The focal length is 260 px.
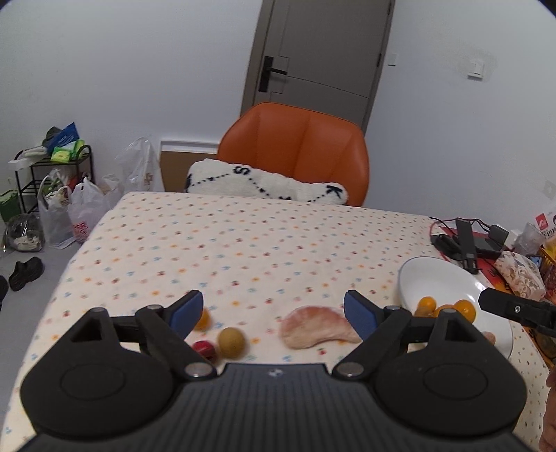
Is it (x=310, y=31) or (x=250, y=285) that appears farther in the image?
(x=310, y=31)

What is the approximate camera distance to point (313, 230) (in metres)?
0.424

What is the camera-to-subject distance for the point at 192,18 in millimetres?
1073

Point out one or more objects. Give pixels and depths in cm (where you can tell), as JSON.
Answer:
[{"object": "red fruit", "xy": [204, 348]}, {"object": "yellow-green fruit", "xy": [231, 342], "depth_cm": 20.2}]

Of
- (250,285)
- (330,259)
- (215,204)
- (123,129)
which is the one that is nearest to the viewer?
(250,285)

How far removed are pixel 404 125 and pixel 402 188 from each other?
0.378 m

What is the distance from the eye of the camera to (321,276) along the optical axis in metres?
0.328

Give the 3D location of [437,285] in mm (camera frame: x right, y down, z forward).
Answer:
(244, 80, 327)

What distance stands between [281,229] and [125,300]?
25.6 cm

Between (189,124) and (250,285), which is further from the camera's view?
(189,124)

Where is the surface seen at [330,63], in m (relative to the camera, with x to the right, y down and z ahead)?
(0.360, -1.080, 1.375)

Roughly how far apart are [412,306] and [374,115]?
164.5cm

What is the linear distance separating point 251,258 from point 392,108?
1523 millimetres

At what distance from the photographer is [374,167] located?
5.207 ft

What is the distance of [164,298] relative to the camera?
0.247 m

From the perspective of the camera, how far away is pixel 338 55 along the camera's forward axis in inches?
53.04

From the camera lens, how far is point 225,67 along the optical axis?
4.266ft

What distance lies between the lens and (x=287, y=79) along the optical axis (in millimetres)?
1400
